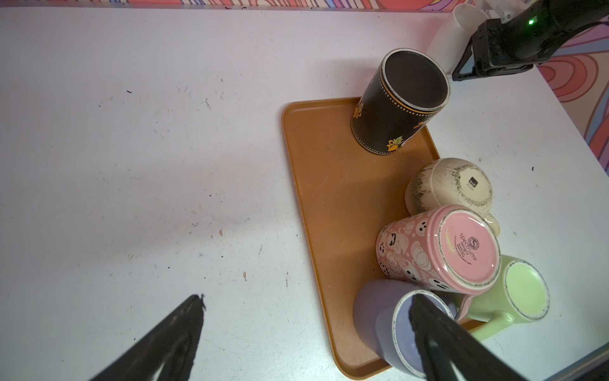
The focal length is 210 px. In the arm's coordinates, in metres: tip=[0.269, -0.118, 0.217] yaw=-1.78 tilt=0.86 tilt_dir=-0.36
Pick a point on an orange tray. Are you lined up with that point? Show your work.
Orange tray: at (352, 183)
Going straight down, the gripper lands at: (276, 289)
Offset right in the image ≈ 0.116 m
Offset up in the image ≈ 0.147 m
Image right, in the arm's axes = (cos(yaw), sin(yaw)) = (cos(-1.78), sin(-1.78)) = (-0.208, -0.978)
Image up, in the arm's axes = (-sin(yaw), cos(yaw)) = (0.978, -0.208)
Move = offset right * image right + offset up * image up = 0.116 * (-0.208, -0.978) + 0.147 * (0.978, -0.208) = (0.120, -0.144) m
Target = tip + move = (0.269, -0.118) + (0.120, -0.144) = (0.389, -0.262) m
Distance to move = sqrt(0.120^2 + (-0.144)^2) = 0.187 m
Lined up (within 0.02 m)? 0.187 >= 0.02, so no
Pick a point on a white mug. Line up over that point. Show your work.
White mug: at (451, 180)
Going straight down, the gripper lands at: (276, 289)
Offset right in the image ≈ 0.215 m
Offset up in the image ≈ 0.123 m
Image right, in the arm's axes = (cos(yaw), sin(yaw)) = (cos(-1.78), sin(-1.78)) = (-0.208, -0.978)
Image up, in the arm's axes = (-sin(yaw), cos(yaw)) = (0.978, -0.208)
Move = offset right * image right + offset up * image up = 0.215 * (-0.208, -0.978) + 0.123 * (0.978, -0.208) = (0.076, -0.236) m
Target = tip + move = (0.269, -0.118) + (0.076, -0.236) = (0.345, -0.354) m
Distance to move = sqrt(0.076^2 + (-0.236)^2) = 0.248 m
Lined up to begin with (within 0.02 m)? 0.248 >= 0.02, so no
